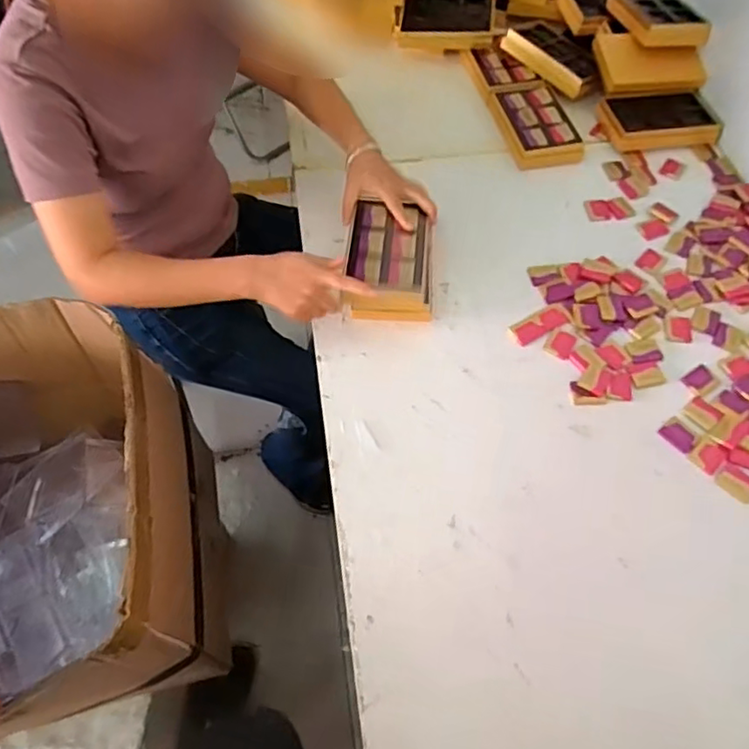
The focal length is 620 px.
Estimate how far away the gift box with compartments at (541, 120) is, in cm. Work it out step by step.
Edges: (521, 86), (560, 165)
Real size ≈ 14.5 cm
Size in the image = √((560 − 521)² + (165 − 86)²) = 88 px
Depth = focal length × real size ÷ size in the image = 620 × 14.5 ÷ 88 = 102.2 cm
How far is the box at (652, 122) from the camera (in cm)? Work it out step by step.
Edges: (602, 127), (718, 118)
Real size ≈ 19.3 cm
Size in the image = √((718 − 602)² + (127 − 118)²) = 116 px
Depth = focal length × real size ÷ size in the image = 620 × 19.3 ÷ 116 = 103.2 cm
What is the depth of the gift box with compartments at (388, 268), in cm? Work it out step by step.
Edges: (379, 201), (379, 320)
Real size ≈ 16.0 cm
Size in the image = 320 − 201 = 119 px
Depth = focal length × real size ÷ size in the image = 620 × 16.0 ÷ 119 = 83.4 cm
